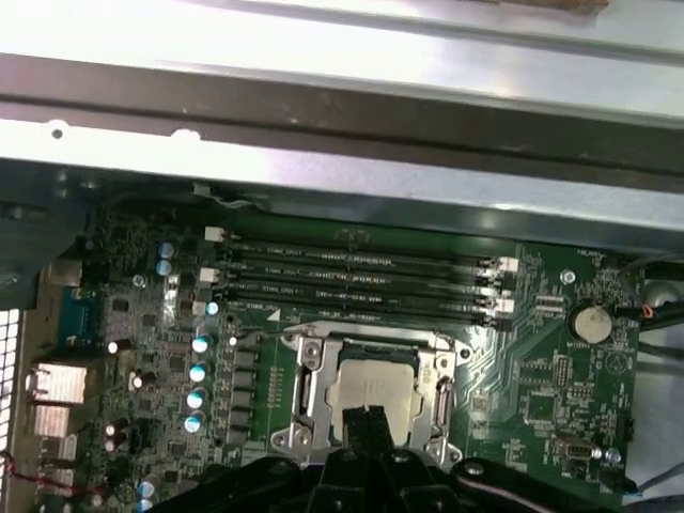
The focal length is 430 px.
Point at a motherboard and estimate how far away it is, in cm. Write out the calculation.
Location: (221, 333)
Endpoints: (53, 354), (633, 384)
Apparent size = √((633 − 53)² + (384 − 354)²) = 581 px
Actual size ≈ 30.2 cm
Depth = focal length × actual size / apparent size = 430 × 30.2 / 581 = 22.4 cm
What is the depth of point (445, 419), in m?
0.22
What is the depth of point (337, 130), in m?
0.08
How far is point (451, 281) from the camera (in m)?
0.23
